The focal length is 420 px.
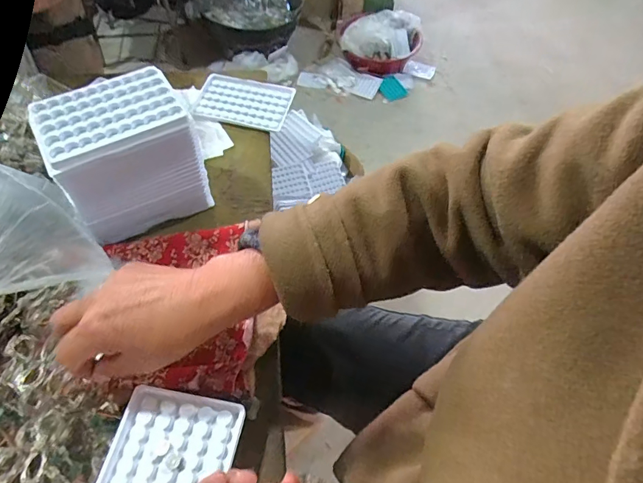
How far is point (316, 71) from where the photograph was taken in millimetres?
1823

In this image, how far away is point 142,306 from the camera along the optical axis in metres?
0.291

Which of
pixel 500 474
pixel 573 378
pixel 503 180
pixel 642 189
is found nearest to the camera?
pixel 642 189

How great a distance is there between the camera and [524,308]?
21.9 cm

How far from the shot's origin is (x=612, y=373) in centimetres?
18.8

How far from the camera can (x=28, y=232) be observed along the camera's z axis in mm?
348

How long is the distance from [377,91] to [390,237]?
5.218ft

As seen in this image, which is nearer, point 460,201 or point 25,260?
point 460,201

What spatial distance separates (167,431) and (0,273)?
19.5 centimetres

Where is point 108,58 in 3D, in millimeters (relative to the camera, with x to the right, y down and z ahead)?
(-875, -749, 1688)

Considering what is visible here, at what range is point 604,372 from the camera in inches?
7.49

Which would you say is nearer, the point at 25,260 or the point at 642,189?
the point at 642,189

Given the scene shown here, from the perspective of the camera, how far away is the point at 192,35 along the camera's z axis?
166.4 cm

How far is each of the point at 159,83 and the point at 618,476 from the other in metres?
0.429

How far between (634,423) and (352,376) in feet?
1.054

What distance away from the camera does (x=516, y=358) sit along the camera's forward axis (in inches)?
8.69

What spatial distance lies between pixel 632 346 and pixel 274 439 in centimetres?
27.2

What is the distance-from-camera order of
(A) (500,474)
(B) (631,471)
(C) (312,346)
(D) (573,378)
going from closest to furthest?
(B) (631,471) → (D) (573,378) → (A) (500,474) → (C) (312,346)

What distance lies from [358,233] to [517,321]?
12.1 centimetres

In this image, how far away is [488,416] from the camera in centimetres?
24.0

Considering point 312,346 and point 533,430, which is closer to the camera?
point 533,430

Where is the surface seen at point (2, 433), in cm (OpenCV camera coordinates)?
(-24.9, 15.0, 32.3)

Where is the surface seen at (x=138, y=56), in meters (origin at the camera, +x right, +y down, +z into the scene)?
(-0.759, -0.765, 1.711)
